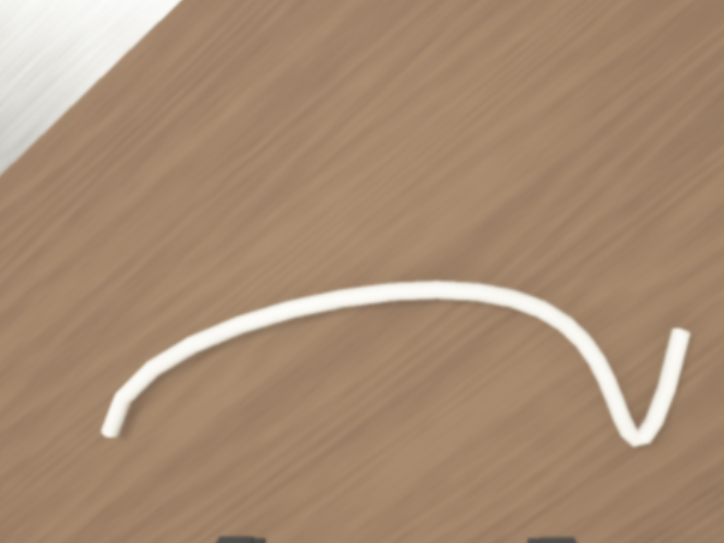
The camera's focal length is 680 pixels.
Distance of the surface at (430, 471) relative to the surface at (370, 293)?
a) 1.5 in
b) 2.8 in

b) 2.8 in

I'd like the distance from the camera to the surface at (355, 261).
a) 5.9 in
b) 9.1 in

b) 9.1 in

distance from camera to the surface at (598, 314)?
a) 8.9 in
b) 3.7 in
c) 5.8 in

a) 8.9 in

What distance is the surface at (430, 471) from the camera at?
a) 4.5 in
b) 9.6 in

b) 9.6 in

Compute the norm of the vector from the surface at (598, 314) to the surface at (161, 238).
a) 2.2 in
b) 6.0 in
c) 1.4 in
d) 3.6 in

b) 6.0 in

